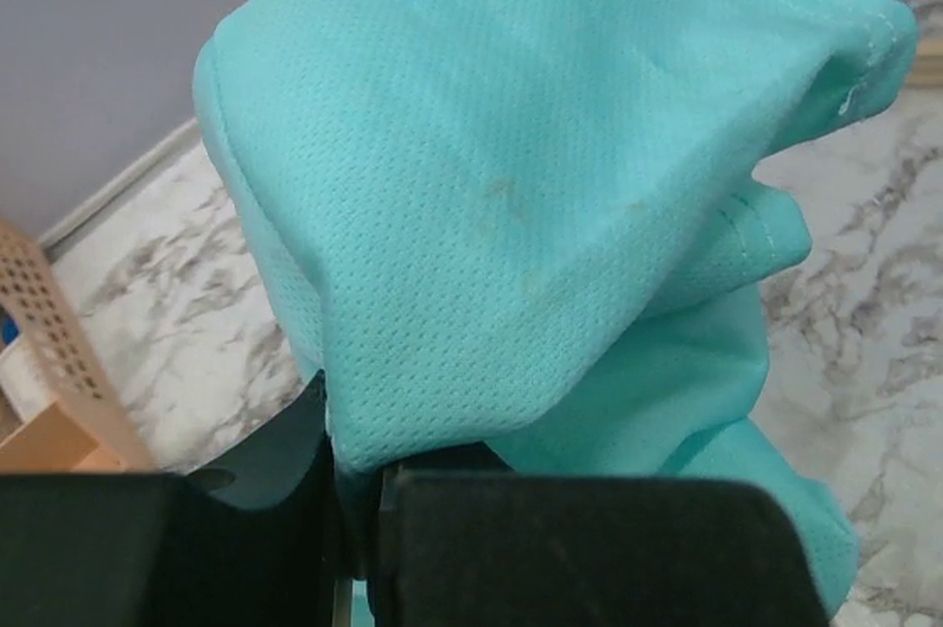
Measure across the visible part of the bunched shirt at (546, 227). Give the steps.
Actual size ≈ 10.5 cm
Endpoints: (228, 191), (805, 257)
Size in pixels = sqrt((805 - 228)^2 + (257 - 191)^2) = 581 px
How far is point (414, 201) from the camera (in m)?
0.092
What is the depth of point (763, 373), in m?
0.150
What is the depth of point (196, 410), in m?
0.573
